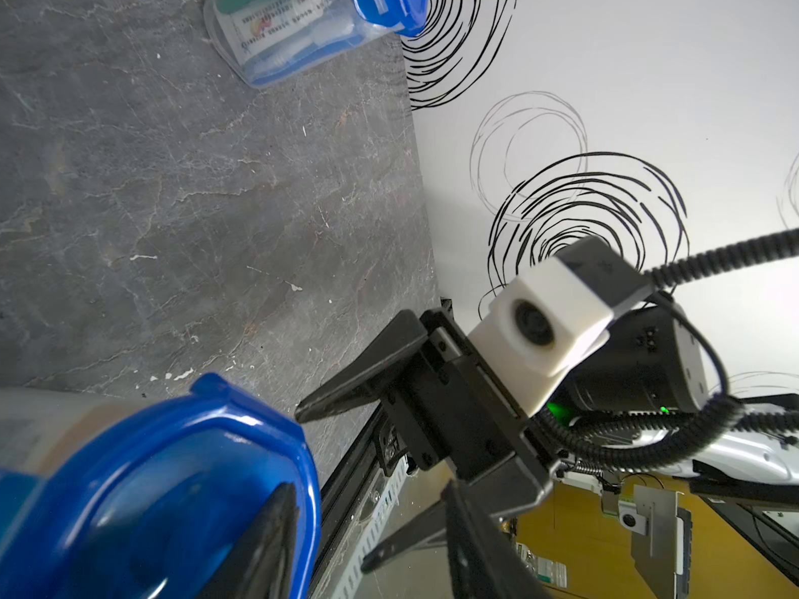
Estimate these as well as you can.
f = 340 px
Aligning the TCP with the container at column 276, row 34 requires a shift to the left.
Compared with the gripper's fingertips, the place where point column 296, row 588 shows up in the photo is lower.
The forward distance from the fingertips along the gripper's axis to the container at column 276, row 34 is 0.226 meters.
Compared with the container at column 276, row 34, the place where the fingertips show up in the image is lower.
